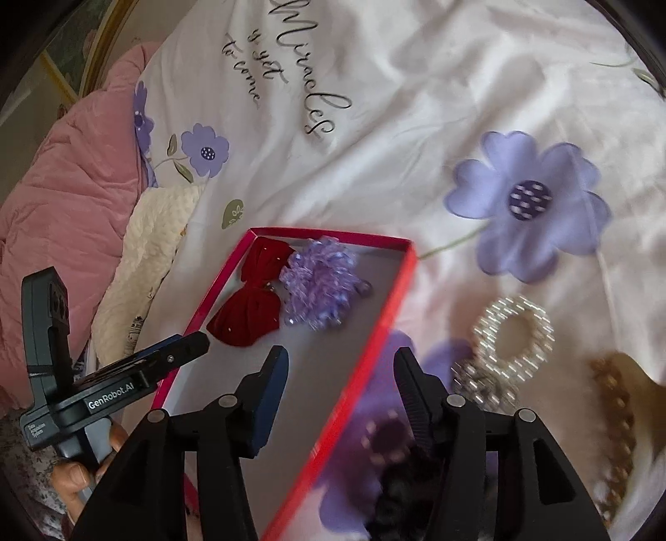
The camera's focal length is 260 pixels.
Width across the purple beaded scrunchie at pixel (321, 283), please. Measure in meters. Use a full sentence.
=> The breadth of the purple beaded scrunchie at pixel (321, 283) is about 0.067m.
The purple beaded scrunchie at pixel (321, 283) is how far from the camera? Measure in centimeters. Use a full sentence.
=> The purple beaded scrunchie at pixel (321, 283) appears at a camera distance of 20.2cm.
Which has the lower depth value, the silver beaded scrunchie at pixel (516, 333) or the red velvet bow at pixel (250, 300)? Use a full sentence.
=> Between the red velvet bow at pixel (250, 300) and the silver beaded scrunchie at pixel (516, 333), the nearer to the camera turns out to be the silver beaded scrunchie.
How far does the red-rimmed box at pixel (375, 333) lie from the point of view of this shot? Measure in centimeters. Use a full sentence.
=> In this image, the depth of the red-rimmed box at pixel (375, 333) is roughly 16.1cm.
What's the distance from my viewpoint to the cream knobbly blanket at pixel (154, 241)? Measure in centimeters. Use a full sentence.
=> From the lens, the cream knobbly blanket at pixel (154, 241) is about 43.9cm away.
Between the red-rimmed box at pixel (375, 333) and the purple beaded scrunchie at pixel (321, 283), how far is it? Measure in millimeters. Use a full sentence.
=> The distance from the purple beaded scrunchie at pixel (321, 283) to the red-rimmed box at pixel (375, 333) is 64mm.
